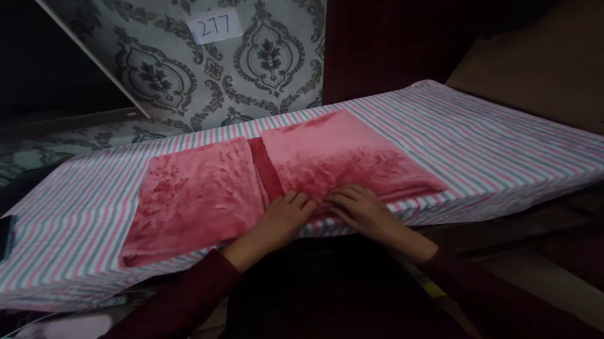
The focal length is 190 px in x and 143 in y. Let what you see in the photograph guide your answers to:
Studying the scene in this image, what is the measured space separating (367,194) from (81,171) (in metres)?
0.84

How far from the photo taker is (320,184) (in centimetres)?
40.5

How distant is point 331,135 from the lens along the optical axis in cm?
50.6

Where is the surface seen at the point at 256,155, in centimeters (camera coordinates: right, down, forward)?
(-12.3, -4.9, 49.9)

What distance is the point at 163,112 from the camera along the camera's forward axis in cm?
58.0

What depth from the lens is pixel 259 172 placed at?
1.485ft

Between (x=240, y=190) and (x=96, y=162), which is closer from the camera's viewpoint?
(x=240, y=190)

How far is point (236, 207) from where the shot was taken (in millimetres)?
377

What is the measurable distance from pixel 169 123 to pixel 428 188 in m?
0.79

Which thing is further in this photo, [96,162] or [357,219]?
[96,162]

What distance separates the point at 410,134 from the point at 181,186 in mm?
625

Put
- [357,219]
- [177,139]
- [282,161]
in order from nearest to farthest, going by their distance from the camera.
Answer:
[357,219], [282,161], [177,139]

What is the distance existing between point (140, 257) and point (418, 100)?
0.94m

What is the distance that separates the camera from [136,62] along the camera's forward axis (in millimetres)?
432

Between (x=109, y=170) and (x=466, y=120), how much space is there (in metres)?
1.08

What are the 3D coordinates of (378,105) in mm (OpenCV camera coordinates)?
(260, -293, 699)

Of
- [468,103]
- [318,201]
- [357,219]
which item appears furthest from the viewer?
[468,103]

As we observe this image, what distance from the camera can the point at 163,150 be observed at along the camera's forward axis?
22.45 inches

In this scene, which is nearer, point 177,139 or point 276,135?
point 276,135

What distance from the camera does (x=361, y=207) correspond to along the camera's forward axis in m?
0.33

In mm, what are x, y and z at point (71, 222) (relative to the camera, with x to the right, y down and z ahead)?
(-553, 170, 391)

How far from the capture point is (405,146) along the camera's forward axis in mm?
537

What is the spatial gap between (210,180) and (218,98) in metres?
0.40
